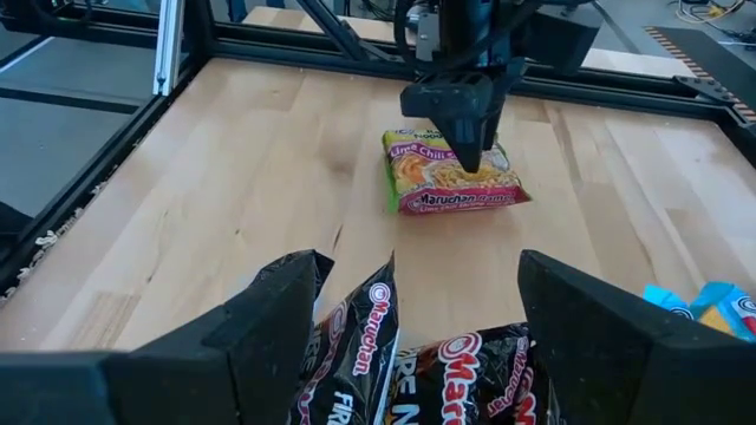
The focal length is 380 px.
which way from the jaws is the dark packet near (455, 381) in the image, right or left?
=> right
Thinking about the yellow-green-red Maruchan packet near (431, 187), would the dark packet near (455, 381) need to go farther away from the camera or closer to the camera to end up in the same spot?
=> farther
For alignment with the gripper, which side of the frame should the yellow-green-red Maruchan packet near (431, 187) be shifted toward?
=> left
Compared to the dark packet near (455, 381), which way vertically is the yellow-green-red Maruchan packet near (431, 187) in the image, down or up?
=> up
